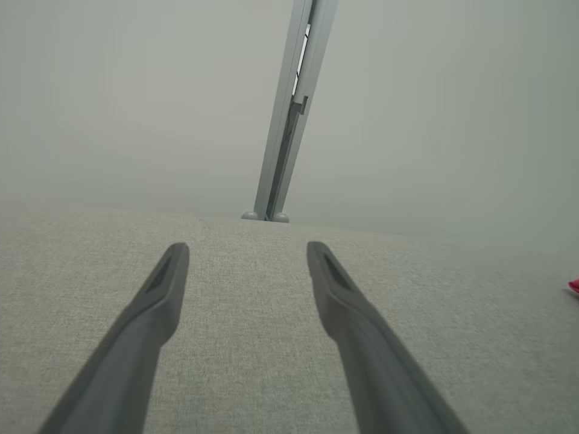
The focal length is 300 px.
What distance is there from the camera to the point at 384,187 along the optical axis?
725 millimetres

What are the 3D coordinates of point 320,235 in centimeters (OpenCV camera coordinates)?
(3.9, 2.4, 38.6)

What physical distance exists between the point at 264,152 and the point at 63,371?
1.747 feet

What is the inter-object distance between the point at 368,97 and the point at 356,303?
619 mm

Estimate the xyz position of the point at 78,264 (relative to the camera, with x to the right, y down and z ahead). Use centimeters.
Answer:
(-18.0, 4.1, 23.1)

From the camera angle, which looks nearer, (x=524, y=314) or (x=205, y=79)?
(x=524, y=314)

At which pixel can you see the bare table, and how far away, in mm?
(240, 361), 186 mm

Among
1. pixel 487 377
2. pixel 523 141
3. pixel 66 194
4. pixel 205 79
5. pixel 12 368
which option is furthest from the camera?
pixel 523 141

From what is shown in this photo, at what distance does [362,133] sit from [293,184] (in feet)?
0.59

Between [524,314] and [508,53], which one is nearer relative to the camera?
[524,314]

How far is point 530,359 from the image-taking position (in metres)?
0.26

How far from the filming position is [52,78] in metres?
0.48

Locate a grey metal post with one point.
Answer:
[289, 121]

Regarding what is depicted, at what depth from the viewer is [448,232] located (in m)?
0.82

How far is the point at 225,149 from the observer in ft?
1.99

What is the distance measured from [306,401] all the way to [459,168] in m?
0.71

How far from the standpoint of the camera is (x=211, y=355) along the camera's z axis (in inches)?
7.26

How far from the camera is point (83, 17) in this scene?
455 millimetres

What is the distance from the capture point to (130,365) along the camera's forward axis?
5.7 cm
